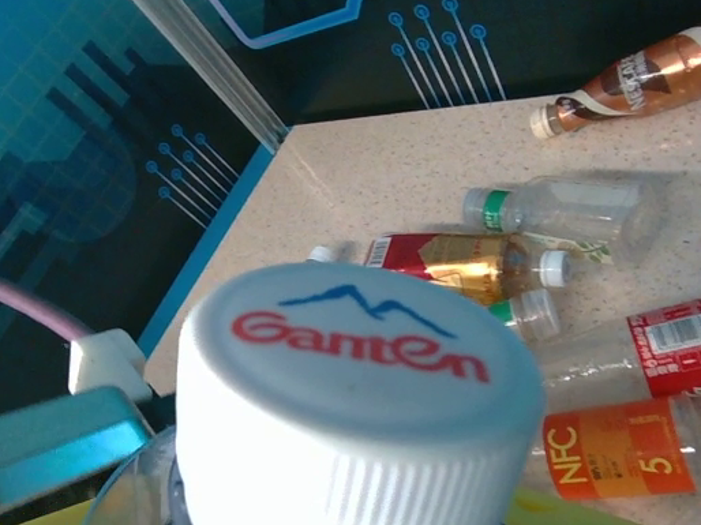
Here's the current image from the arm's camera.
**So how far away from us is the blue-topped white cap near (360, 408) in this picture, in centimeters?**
approx. 5.5 cm

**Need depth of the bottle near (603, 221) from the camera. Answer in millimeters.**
approx. 407 mm

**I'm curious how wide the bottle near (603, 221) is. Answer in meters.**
approx. 0.059 m

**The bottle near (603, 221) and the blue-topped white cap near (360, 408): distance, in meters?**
approx. 0.423 m

